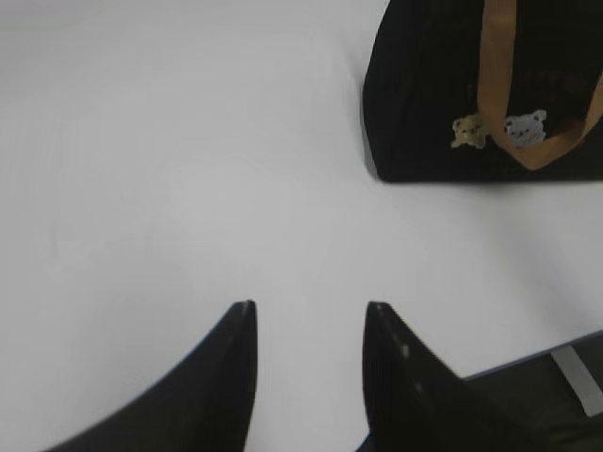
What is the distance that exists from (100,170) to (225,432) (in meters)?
0.36

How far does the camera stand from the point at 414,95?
332 millimetres

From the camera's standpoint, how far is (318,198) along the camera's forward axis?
0.39m

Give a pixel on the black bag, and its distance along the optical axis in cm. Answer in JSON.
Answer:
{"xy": [425, 84], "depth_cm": 32.4}

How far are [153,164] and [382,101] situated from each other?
204mm

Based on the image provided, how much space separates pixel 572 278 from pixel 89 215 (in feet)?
1.24

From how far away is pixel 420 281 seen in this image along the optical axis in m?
0.34

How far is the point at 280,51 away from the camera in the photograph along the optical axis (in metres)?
0.50

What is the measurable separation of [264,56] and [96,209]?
9.40 inches

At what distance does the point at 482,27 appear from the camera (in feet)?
0.95

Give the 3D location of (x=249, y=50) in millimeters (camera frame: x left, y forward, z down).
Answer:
(59, 498, -175)

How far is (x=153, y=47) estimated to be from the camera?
49.7cm

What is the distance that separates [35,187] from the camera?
0.38 meters

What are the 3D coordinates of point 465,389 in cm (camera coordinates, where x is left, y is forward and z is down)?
(-2.8, 8.0, 3.0)

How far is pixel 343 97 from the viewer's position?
46.1 cm
